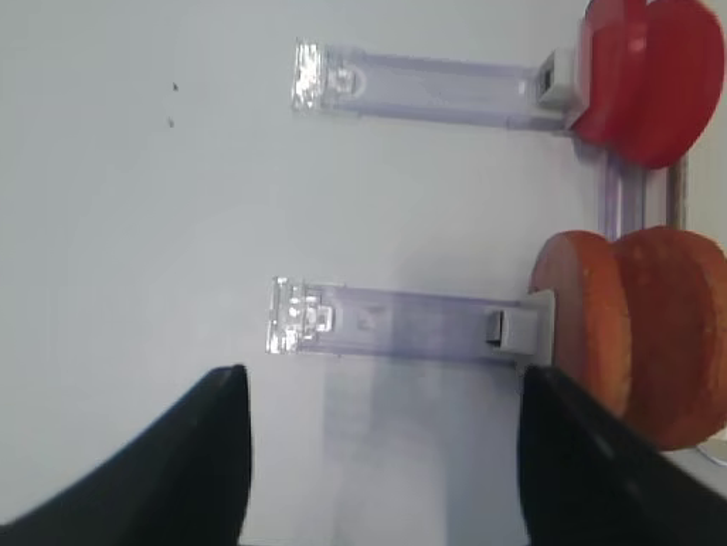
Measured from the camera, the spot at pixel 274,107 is 36.2 centimeters away.
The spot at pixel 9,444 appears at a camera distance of 34.3 centimeters.
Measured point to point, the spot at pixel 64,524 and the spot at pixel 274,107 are 31.0 centimeters apart.
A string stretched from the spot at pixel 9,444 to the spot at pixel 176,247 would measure 12.0 centimeters.
